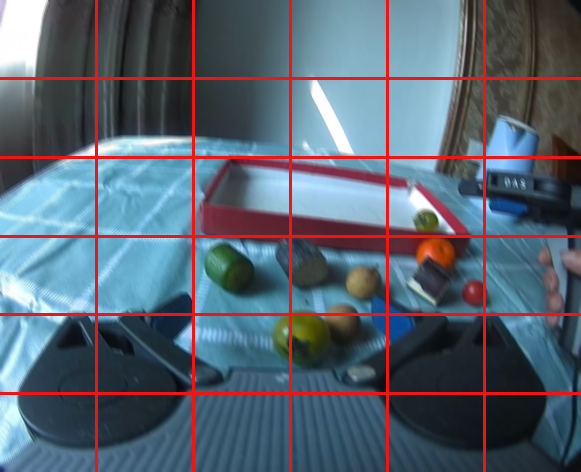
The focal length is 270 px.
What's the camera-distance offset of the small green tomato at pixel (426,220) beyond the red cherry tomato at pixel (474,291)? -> 10 cm
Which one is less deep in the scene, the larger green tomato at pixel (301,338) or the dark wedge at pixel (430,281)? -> the larger green tomato
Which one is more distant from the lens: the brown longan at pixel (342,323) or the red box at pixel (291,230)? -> the red box
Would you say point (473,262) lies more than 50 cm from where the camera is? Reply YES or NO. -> NO
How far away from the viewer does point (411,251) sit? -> 27 cm
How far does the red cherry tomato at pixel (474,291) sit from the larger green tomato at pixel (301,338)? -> 19 cm
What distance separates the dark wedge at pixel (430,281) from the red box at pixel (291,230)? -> 14 cm
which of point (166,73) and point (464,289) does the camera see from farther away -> point (166,73)
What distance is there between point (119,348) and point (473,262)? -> 37 cm
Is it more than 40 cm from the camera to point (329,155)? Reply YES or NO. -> YES
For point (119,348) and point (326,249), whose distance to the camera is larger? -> point (326,249)
